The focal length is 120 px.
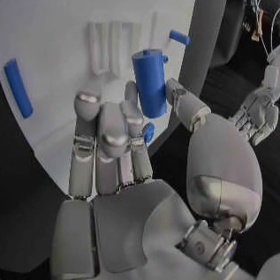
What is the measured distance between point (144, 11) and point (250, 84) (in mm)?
3242

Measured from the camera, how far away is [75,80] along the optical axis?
0.135 metres

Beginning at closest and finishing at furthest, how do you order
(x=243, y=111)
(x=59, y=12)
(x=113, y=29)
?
(x=59, y=12) < (x=113, y=29) < (x=243, y=111)

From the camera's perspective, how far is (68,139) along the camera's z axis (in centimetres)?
17.2

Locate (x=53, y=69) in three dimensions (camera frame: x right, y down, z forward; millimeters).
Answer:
(-103, -59, 107)

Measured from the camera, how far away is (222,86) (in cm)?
180.2

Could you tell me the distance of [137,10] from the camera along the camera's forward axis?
0.431 ft

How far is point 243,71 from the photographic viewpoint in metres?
1.973

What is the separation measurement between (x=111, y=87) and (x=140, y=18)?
0.336 feet

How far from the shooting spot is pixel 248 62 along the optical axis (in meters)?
1.778

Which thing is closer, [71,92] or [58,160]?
[71,92]

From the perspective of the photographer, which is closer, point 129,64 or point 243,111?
point 129,64

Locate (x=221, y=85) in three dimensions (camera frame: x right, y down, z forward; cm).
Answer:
(158.2, -79.8, 181.8)

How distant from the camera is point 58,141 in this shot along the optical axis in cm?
15.9

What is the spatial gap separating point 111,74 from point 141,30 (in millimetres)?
78

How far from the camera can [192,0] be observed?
0.603ft

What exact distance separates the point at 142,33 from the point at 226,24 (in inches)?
53.42
